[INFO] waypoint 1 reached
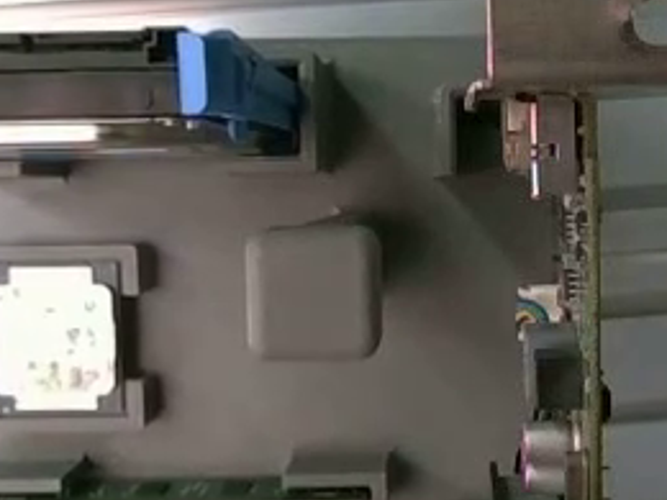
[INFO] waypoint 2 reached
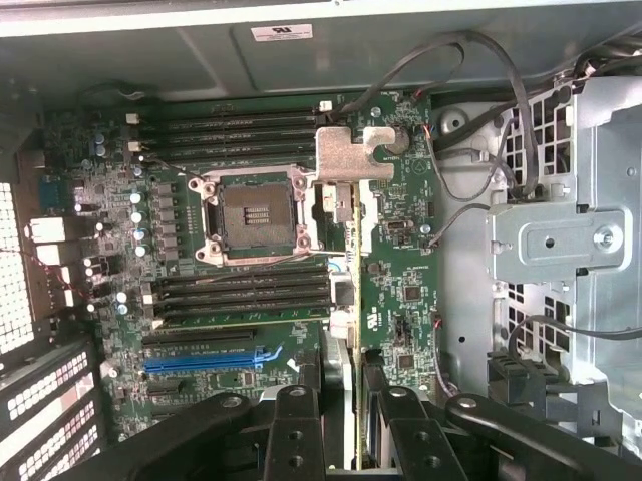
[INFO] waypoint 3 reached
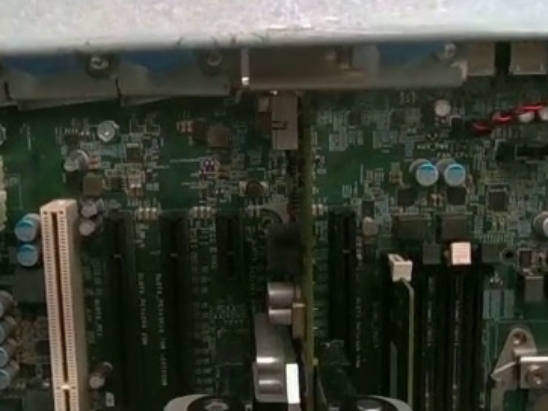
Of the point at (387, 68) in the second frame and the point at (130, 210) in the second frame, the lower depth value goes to the point at (387, 68) in the second frame.
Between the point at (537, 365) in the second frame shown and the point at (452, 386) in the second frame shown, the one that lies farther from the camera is the point at (452, 386) in the second frame shown.
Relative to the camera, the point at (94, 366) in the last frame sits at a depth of 22.7 cm.
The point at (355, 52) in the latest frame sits 10.3 cm from the camera.
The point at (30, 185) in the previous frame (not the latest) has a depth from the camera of 28.8 cm.
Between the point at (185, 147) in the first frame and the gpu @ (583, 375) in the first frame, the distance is 13.5 cm.
